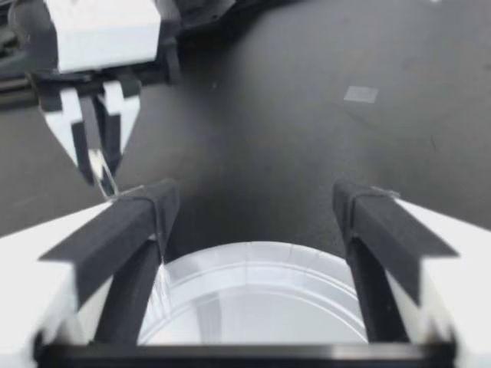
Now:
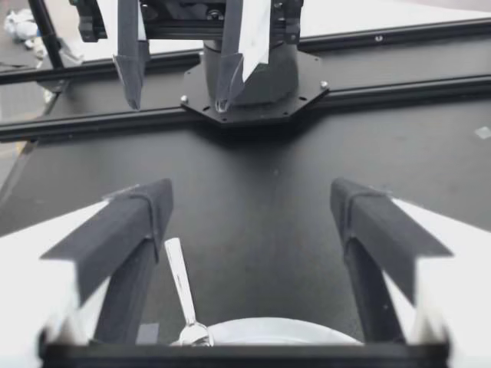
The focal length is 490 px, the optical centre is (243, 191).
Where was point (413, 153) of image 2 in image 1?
[362, 34]
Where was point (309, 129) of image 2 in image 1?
[245, 30]
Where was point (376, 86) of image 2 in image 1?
out of view
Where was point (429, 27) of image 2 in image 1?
out of view
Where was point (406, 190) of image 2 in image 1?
[360, 76]
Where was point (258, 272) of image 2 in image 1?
[211, 199]
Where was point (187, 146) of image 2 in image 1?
hidden
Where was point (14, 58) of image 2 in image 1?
out of view
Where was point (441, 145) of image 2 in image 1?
[391, 18]
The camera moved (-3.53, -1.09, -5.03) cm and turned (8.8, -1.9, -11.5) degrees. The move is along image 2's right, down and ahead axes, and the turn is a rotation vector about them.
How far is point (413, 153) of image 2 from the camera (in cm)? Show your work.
Match in image 1: (362, 34)
Lens distortion: small
Without the rotation = (362, 34) rotated by (-8.8, 1.9, 11.5) degrees = (396, 140)
Parallax in x = 396 - 413 = -17 px
Pixels from centre = 396 - 243 = 153 px
Depth = (focal length * move right - pixels from centre * move ahead) / parallax = (490 * (-3.53) - 153 * (-5.03)) / (-17) = (-1729.7 - (-769.59)) / (-17) = -960.11 / (-17) = 56.5 cm
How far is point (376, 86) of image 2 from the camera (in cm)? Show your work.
Match in image 1: out of view, so can't triangulate
Depth by eye ~ 66.0 cm
